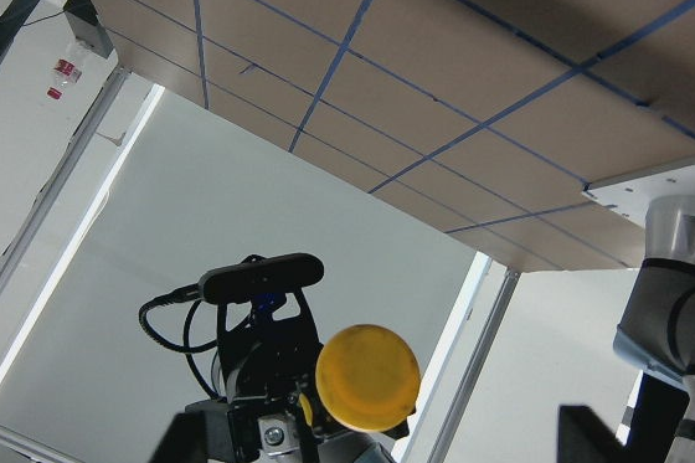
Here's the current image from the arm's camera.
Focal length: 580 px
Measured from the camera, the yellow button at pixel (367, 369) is 21.4 centimeters away.
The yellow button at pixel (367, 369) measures 3.9 centimeters across.
